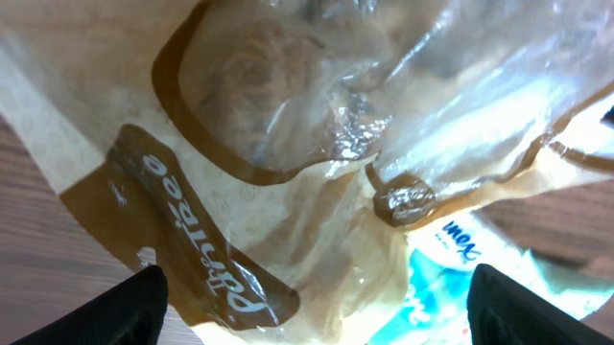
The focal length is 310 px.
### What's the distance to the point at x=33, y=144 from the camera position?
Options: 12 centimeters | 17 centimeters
12 centimeters

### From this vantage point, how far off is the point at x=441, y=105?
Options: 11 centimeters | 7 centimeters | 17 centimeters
11 centimeters

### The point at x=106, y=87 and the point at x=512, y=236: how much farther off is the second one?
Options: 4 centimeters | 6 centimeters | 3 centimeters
6 centimeters

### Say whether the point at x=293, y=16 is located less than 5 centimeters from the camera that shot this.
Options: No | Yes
No

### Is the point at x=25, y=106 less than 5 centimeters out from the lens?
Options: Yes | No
No

